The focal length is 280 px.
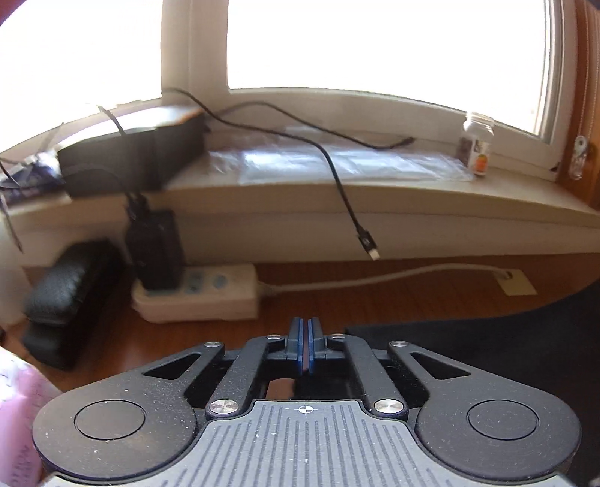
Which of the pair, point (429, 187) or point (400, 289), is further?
point (400, 289)

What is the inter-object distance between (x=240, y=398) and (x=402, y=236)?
310mm

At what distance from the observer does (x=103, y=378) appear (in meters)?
0.190

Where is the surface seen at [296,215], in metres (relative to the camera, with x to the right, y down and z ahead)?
(-0.011, -0.043, 0.301)

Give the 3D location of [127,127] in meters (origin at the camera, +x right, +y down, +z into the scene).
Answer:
(-0.165, -0.118, 0.200)

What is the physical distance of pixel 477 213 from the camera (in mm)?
280

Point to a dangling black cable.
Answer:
[338, 180]

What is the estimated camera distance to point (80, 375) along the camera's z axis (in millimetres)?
182

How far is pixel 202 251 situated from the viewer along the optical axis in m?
0.307

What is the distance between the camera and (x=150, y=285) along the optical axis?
240 millimetres

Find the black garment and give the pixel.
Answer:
(488,356)

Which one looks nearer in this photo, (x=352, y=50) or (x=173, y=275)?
(x=173, y=275)

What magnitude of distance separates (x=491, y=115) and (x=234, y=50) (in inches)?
16.62

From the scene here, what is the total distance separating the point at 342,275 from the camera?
327 mm

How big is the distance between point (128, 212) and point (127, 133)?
7.0cm

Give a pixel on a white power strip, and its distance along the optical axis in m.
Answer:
(199, 296), 0.251 m

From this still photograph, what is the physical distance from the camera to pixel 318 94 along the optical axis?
1.037 ft

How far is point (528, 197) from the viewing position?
0.294m

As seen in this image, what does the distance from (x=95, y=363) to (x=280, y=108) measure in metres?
0.356

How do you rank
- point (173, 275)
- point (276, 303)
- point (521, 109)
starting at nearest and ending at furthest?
point (173, 275), point (276, 303), point (521, 109)
